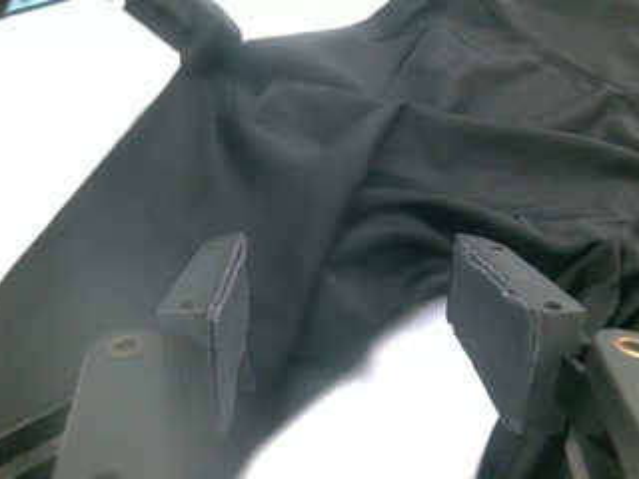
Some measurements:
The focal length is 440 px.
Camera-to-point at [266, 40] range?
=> About 23.2 cm
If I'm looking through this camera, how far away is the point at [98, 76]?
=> About 21.8 cm
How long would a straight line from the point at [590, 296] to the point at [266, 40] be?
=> About 19.3 cm
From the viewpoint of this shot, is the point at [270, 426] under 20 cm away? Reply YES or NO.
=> YES
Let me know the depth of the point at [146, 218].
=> About 16.6 cm
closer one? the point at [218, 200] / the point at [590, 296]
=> The point at [590, 296]
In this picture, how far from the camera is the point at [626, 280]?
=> About 15.3 cm
